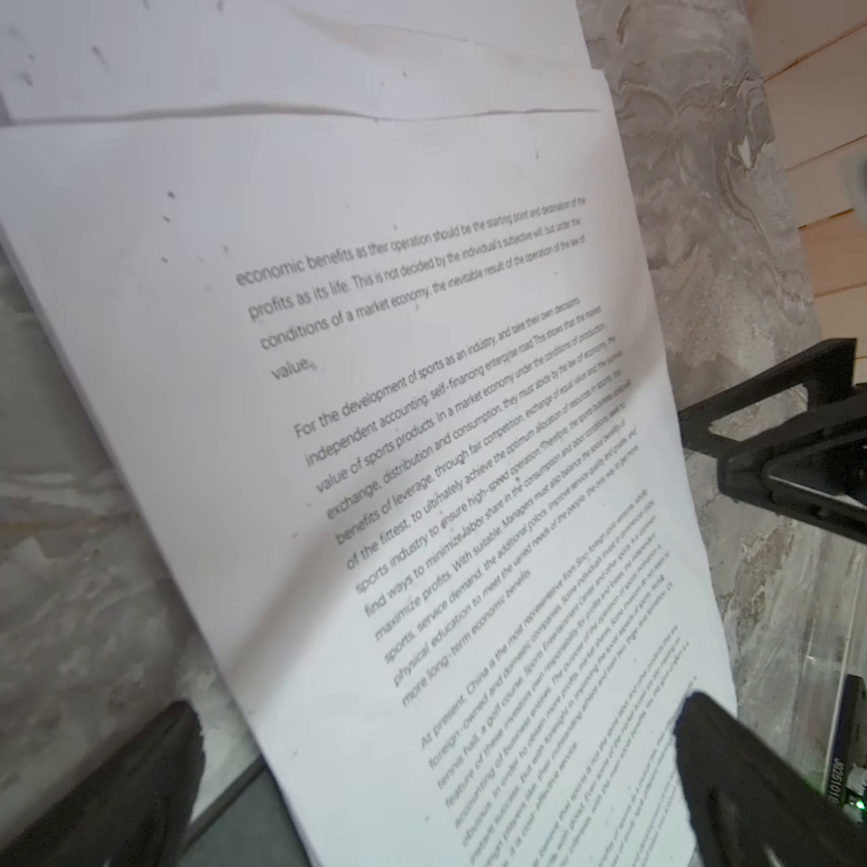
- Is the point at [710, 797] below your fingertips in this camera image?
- Yes.
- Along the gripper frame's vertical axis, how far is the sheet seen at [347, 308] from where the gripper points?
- Move the gripper 6.2 cm up.
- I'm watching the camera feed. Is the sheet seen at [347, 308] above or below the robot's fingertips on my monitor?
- The sheet seen at [347, 308] appears above the robot's fingertips in the photo.
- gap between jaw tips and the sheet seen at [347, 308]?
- Distance is 9.2 cm.
